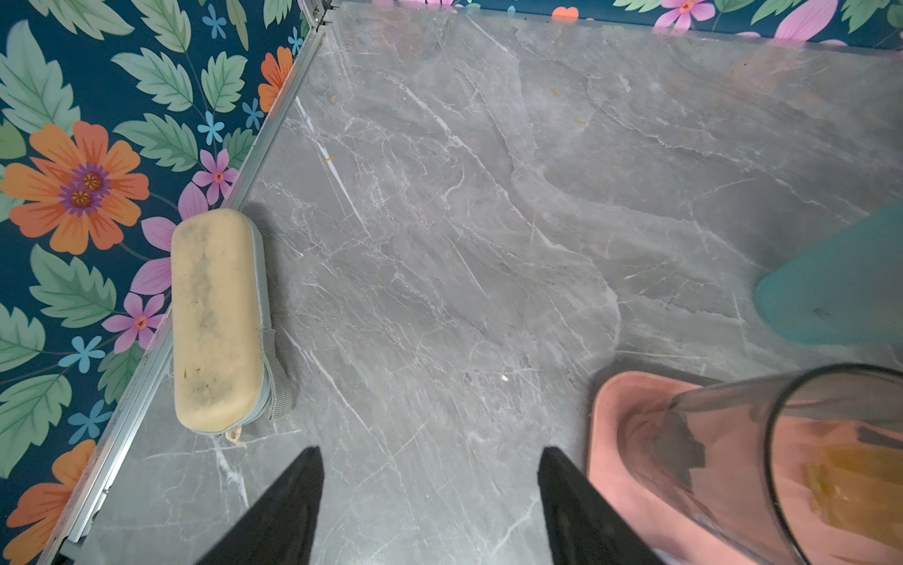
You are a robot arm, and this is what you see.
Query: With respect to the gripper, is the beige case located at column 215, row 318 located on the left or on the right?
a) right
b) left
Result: b) left
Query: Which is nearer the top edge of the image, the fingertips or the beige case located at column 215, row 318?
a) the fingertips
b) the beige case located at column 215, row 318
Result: b) the beige case located at column 215, row 318
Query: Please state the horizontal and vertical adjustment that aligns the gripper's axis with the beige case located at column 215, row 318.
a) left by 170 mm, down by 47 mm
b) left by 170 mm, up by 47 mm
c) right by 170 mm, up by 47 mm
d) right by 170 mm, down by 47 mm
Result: a) left by 170 mm, down by 47 mm
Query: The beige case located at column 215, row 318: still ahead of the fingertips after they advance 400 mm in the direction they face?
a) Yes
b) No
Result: b) No
